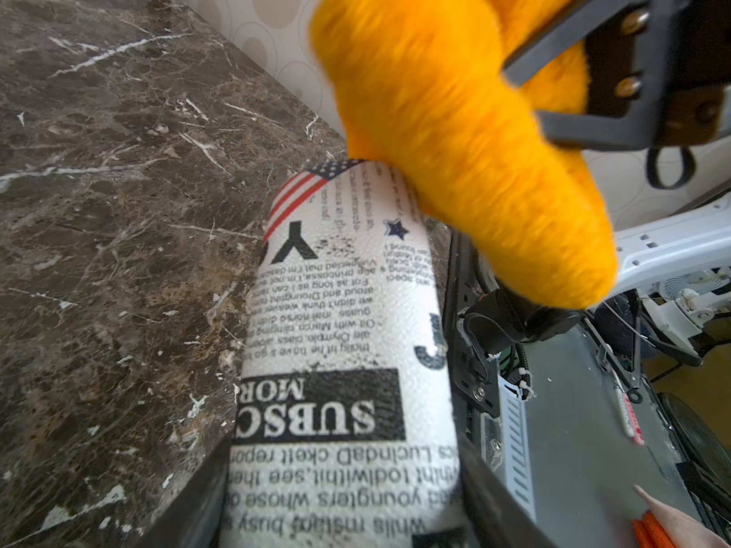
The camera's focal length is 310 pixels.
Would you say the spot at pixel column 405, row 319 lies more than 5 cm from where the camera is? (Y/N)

Y

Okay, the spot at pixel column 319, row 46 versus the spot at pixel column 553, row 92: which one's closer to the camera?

spot at pixel column 319, row 46

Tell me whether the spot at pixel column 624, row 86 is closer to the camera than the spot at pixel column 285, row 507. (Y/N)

N

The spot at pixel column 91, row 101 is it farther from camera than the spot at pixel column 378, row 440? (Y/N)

Y

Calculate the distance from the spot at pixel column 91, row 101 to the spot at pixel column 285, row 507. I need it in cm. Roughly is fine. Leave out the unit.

39

